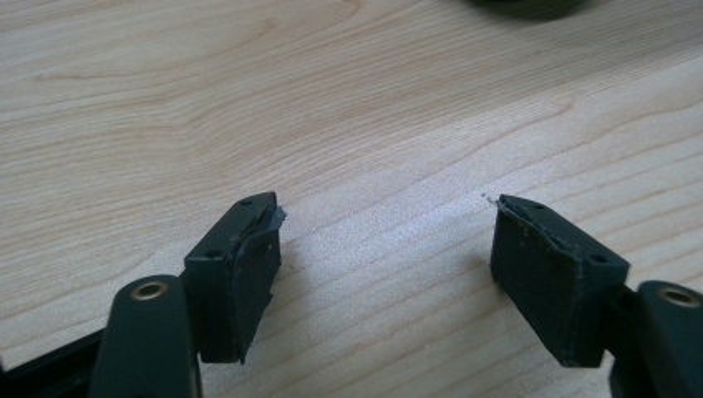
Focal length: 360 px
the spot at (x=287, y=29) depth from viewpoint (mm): 163
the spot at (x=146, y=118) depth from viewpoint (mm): 137
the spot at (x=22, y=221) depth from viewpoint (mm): 115
